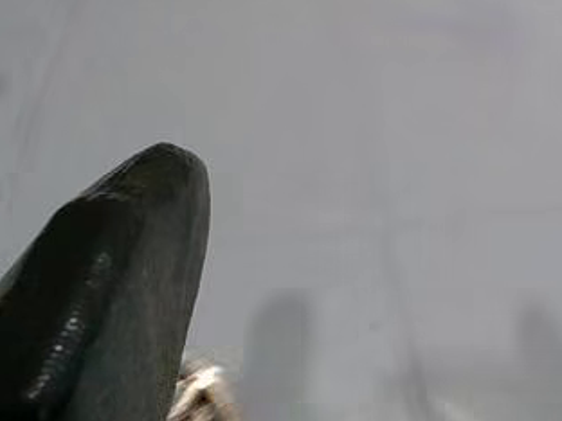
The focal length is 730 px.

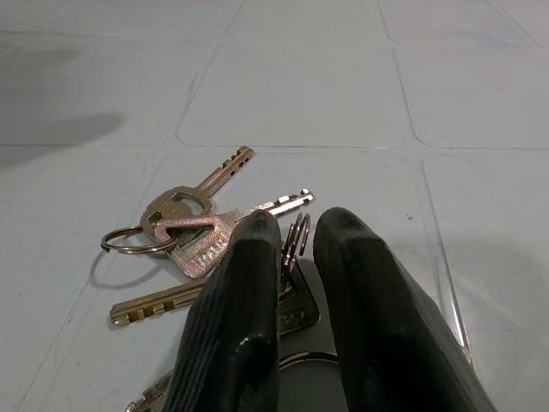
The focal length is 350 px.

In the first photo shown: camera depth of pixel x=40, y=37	26.9 cm.
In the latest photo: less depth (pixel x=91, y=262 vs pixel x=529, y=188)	Pixel x=91, y=262.
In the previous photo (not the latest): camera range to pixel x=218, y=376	17.5 cm.
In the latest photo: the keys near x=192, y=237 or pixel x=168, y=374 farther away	The keys near x=192, y=237.
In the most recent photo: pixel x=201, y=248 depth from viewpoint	11.1 cm.
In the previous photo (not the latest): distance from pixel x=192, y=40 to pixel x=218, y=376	15.5 cm.
